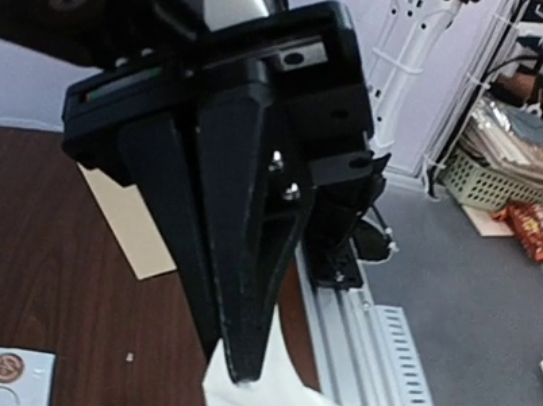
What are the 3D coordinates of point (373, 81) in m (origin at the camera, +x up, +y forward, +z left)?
(0.126, 0.455, -0.106)

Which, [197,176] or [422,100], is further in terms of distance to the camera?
[422,100]

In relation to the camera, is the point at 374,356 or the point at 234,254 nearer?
the point at 234,254

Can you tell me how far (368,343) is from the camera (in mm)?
472

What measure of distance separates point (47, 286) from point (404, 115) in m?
0.60

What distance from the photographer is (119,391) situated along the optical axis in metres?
0.35

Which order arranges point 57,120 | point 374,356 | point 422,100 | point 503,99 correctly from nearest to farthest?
point 374,356 < point 57,120 < point 422,100 < point 503,99

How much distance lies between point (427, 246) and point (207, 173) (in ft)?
1.94

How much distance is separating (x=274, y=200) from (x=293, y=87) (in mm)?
39

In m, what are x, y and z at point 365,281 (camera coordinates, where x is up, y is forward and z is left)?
(-0.095, 0.550, -0.117)

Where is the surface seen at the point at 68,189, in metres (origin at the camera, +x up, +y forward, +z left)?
(0.021, 0.528, 0.251)

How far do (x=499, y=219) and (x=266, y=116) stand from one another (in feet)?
2.60

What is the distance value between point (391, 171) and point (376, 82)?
357mm

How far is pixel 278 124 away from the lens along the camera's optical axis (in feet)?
0.43

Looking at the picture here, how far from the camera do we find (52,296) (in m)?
0.40

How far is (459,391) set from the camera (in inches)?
17.85

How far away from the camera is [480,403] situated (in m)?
0.45

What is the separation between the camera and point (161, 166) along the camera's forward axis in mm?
126

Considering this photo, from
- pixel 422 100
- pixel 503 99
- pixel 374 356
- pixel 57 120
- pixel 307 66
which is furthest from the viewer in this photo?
pixel 503 99

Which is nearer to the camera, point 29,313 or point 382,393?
point 29,313

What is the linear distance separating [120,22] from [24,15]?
0.02 m

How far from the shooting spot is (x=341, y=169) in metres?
0.17

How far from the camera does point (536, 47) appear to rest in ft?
2.17
